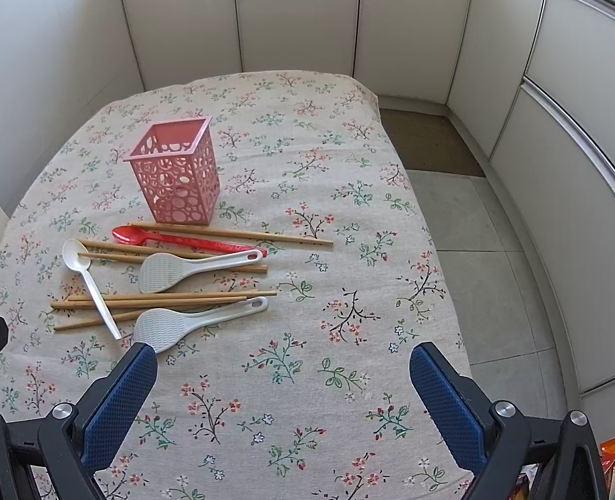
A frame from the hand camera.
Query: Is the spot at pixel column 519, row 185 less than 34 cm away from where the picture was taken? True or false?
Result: False
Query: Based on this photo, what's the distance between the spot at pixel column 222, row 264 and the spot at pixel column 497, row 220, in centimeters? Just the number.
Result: 85.6
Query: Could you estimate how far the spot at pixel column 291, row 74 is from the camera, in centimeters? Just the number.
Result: 56.8
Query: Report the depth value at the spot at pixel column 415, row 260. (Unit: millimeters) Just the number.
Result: 314
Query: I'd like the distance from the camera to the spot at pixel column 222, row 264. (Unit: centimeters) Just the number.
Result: 29.6
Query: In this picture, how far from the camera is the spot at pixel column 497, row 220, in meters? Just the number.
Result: 0.809
